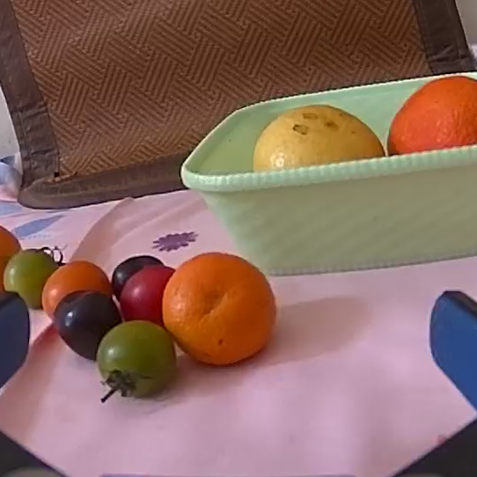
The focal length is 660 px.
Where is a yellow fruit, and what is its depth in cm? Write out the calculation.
Position in the image: (317, 137)
Edges: (256, 143), (370, 128)
Span in the image = √((370 − 256)² + (143 − 128)²) = 115 px
Real span ≈ 5.4 cm
Depth = focal length × real span ÷ span in the image = 660 × 5.4 ÷ 115 = 31.0 cm
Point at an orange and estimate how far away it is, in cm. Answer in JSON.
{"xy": [455, 115], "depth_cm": 28.0}
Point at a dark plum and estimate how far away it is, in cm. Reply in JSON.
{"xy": [88, 323], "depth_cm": 24.4}
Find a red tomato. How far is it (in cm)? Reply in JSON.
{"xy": [145, 292], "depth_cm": 25.2}
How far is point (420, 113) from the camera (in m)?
0.30
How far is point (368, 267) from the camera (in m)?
0.28
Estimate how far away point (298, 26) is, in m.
0.52
